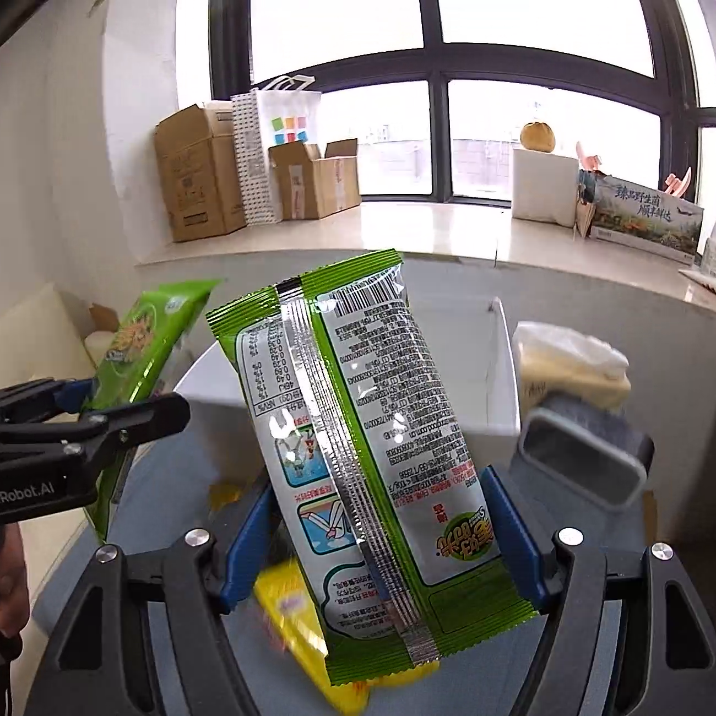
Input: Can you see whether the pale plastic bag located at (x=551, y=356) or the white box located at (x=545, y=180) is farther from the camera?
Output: the white box
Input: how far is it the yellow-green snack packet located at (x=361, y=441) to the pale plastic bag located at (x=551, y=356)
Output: 294 millimetres
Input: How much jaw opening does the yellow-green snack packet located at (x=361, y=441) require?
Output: 60 millimetres
